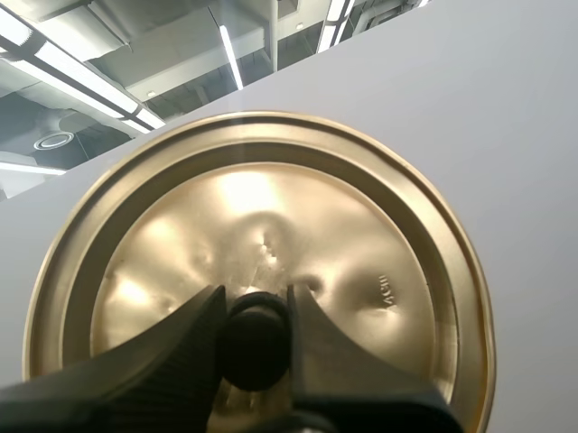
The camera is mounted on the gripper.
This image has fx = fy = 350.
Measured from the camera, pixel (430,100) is 31.0 centimeters away.
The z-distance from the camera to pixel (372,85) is 31.7 centimeters.
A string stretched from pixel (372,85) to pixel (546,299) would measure 22.0 centimeters.
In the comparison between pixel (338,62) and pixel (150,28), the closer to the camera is pixel (338,62).
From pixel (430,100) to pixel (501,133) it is 6.5 centimeters.
